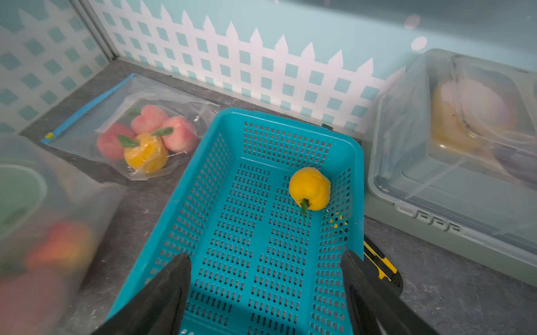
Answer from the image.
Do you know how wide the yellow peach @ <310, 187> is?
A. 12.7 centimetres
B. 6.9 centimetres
B.

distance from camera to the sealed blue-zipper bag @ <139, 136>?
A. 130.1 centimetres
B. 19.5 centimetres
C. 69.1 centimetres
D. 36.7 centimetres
D.

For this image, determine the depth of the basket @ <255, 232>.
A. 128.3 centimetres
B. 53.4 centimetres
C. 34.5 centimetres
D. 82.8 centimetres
C.

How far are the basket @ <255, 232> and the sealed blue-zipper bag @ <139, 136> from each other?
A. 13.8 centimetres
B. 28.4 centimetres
B.

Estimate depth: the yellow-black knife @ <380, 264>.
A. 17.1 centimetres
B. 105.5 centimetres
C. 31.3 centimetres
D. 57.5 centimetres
C.

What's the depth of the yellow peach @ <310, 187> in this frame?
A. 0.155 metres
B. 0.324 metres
B.

